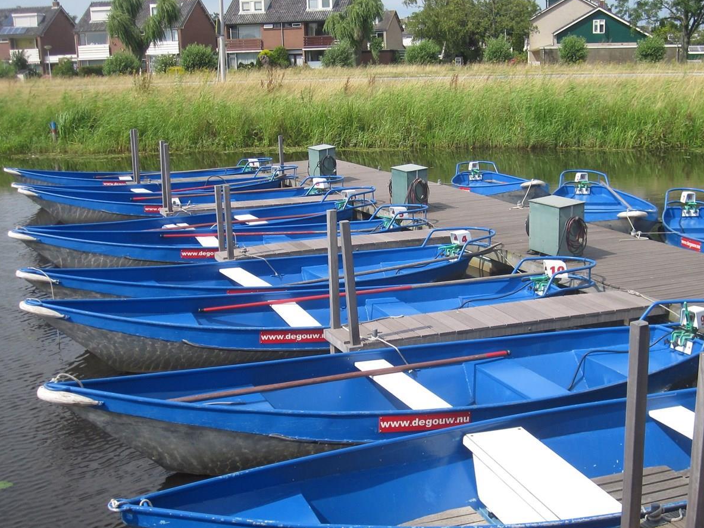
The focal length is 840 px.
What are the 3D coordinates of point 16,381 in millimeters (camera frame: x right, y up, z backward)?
(-3500, -1229, -9001)

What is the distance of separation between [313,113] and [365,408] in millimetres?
19529

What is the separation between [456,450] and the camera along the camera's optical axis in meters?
5.43

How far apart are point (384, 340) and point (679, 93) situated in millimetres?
19325

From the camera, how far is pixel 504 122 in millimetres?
24619

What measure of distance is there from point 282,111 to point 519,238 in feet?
47.2

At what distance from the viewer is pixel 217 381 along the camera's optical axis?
260 inches

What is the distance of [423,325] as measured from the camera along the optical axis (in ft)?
26.1

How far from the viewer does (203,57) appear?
45465 mm

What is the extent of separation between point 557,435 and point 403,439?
1.13 metres

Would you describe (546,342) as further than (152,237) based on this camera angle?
No

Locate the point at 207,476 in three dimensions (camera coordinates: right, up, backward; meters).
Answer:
(-1.09, -1.61, -6.42)

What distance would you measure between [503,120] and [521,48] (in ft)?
126

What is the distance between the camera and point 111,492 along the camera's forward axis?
6.66 meters

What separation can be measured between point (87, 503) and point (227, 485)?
2.14 meters

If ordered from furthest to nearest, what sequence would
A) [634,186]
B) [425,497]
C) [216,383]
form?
1. [634,186]
2. [216,383]
3. [425,497]

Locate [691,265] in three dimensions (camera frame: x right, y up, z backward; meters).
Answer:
(4.35, -0.01, -10.54)

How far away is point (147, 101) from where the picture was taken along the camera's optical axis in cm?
2551

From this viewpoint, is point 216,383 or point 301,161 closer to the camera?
point 216,383

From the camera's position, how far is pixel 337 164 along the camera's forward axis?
20.3 metres

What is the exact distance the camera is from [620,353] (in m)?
7.12

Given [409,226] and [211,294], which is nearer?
[211,294]

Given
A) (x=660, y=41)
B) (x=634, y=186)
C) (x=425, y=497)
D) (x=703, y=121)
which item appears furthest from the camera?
(x=660, y=41)
